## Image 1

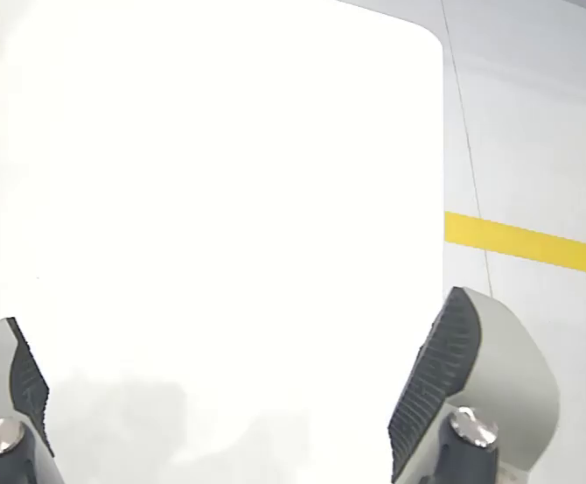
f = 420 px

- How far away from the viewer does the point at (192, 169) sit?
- 298 mm
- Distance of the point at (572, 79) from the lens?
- 1642 mm
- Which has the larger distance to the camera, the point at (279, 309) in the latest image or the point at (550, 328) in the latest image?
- the point at (550, 328) in the latest image
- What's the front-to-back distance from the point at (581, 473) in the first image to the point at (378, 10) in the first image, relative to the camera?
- 747 mm
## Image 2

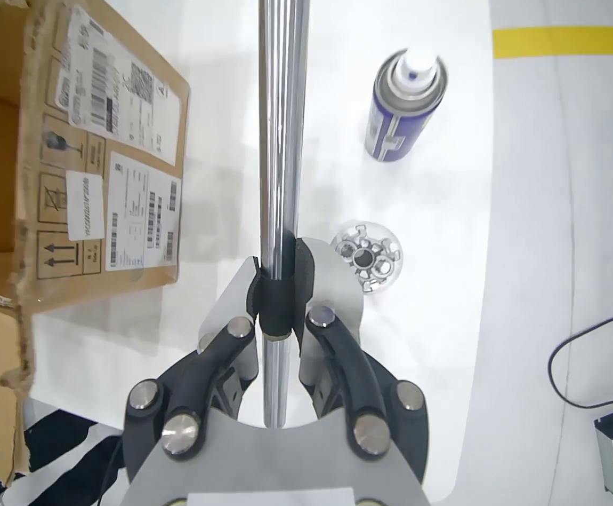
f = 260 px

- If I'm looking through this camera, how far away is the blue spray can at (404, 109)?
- 160 mm
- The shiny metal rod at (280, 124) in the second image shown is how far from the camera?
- 93 mm
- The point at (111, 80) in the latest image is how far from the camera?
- 177 mm
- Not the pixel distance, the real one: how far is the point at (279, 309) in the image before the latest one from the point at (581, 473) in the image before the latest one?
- 924 mm
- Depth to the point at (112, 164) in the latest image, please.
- 191 mm
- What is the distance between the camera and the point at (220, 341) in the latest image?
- 80 mm
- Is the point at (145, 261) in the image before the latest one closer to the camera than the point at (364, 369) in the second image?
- no
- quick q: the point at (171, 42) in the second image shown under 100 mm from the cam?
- no
